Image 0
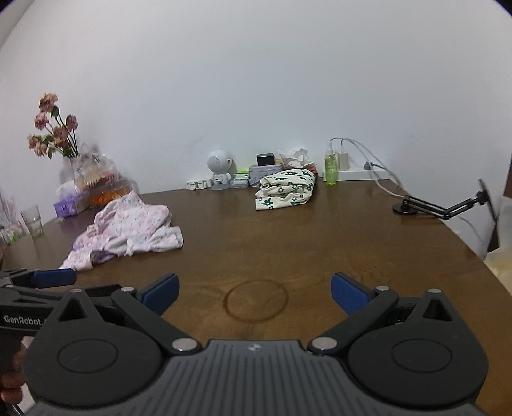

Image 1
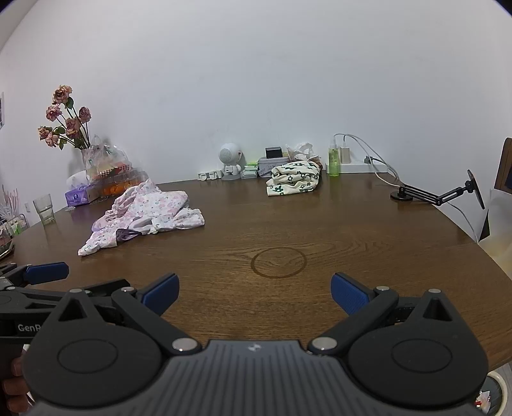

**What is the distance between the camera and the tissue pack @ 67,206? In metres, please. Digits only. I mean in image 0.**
0.773

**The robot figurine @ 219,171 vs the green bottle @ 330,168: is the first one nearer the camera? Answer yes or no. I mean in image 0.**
No

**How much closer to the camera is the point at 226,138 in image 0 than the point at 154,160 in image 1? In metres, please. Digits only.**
0.161

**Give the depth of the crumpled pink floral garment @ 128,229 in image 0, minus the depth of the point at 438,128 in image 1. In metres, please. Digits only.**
-0.175

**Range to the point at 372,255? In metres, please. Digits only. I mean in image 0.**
0.321

